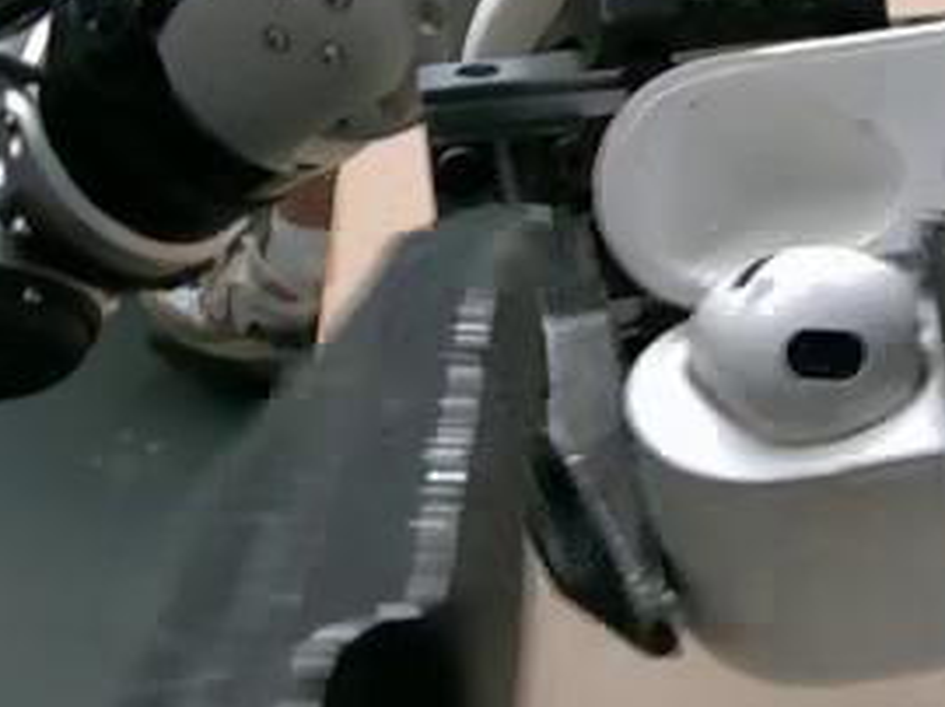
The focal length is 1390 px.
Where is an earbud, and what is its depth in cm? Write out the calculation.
Position in the image: (806, 348)
Endpoints: (796, 249), (816, 444)
Size in the image = √((816 − 796)² + (444 − 249)²) = 196 px
Physical size ≈ 1.6 cm
Distance = focal length × physical size / size in the image = 1390 × 1.6 / 196 = 11.3 cm
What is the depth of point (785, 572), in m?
0.113
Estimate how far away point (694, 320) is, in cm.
11.8
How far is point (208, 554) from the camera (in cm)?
6.1
